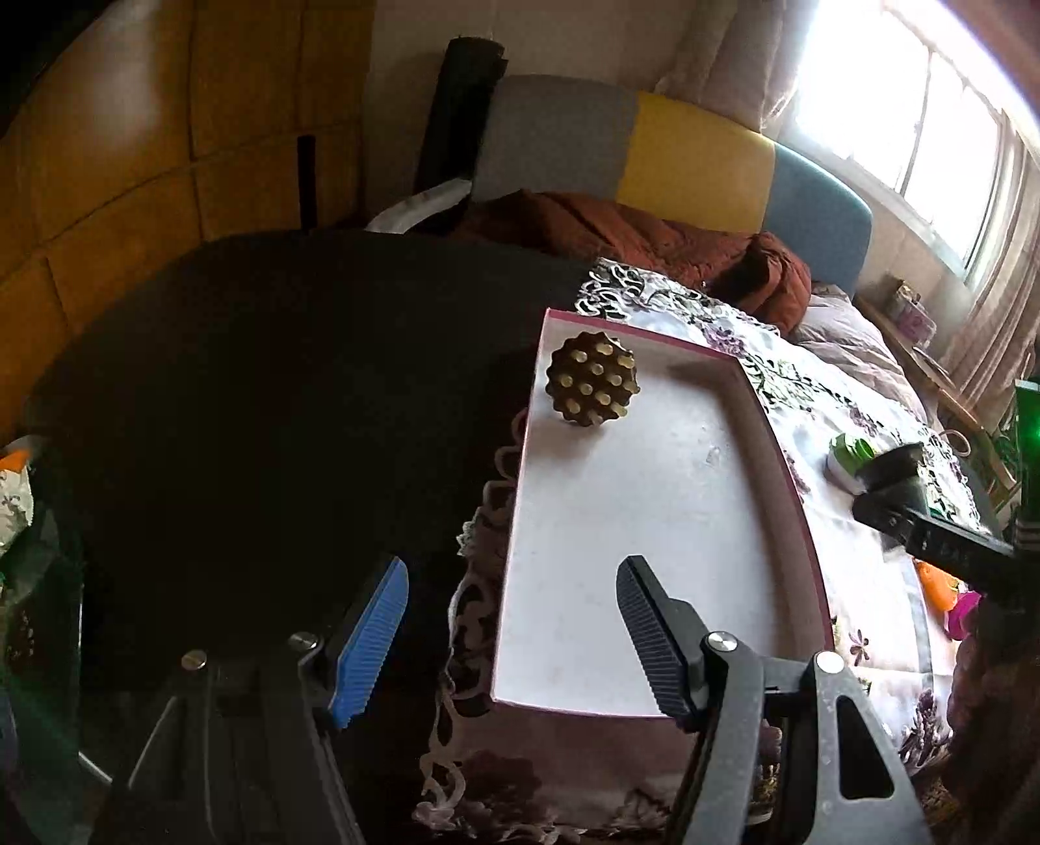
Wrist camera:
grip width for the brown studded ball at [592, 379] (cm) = 6.2
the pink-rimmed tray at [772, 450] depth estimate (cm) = 25.8
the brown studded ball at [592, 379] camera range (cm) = 25.0
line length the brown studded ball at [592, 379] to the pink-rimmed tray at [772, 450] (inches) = 6.0
